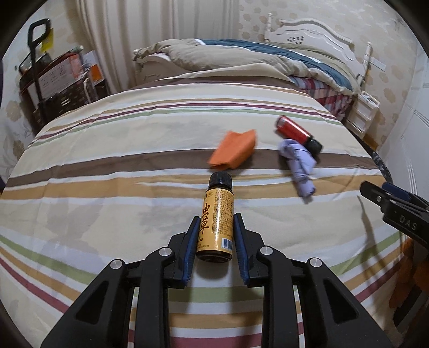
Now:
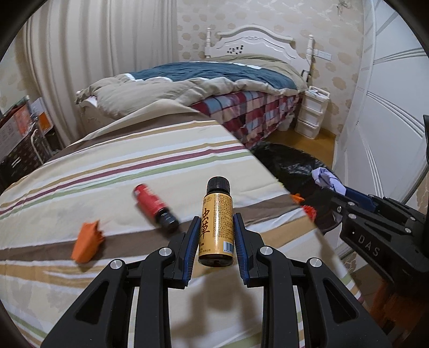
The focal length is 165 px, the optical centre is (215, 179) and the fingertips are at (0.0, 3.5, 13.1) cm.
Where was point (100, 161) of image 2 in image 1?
[211, 94]
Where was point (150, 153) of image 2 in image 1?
[265, 100]
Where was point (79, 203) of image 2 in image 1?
[198, 121]
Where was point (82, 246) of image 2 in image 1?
[236, 150]
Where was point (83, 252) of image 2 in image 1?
[237, 155]
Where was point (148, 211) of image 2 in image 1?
[296, 136]
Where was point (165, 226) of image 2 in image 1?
[313, 150]
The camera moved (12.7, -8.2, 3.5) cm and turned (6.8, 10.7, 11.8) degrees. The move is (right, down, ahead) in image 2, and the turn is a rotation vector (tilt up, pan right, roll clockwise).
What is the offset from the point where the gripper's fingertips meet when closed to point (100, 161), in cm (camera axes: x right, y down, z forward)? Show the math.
Same point in image 1: (211, 94)
Lens distortion: too large to triangulate
Depth by eye ≈ 25.3 cm
Right of the camera ≈ -21.5 cm
Down from the camera ≈ -3.5 cm
From the fingertips = (right, down, depth) - fingertips = (-21.5, -3.5, 25.3) - (0.0, 3.5, 13.1) = (-21.5, -7.0, 12.2) cm
Is that point where the fingertips would close? no
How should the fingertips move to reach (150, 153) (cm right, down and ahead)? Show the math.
Same point in image 1: (265, 100)
Lens distortion: too large to triangulate
Depth by eye ≈ 26.8 cm
Right of the camera ≈ -11.3 cm
Down from the camera ≈ -4.6 cm
From the fingertips = (right, down, depth) - fingertips = (-11.3, -4.6, 26.8) - (0.0, 3.5, 13.1) = (-11.3, -8.1, 13.7) cm
Is that point where the fingertips would close? no
